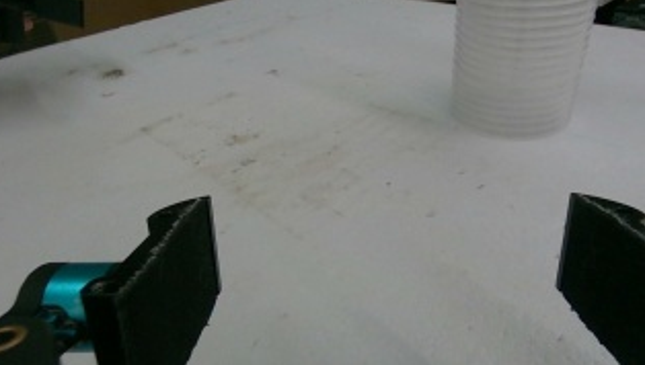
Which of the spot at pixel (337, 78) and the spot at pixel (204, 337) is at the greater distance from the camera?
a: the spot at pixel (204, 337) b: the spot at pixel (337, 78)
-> b: the spot at pixel (337, 78)
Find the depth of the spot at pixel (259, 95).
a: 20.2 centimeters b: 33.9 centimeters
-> b: 33.9 centimeters
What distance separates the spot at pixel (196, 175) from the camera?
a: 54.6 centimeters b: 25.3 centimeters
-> b: 25.3 centimeters
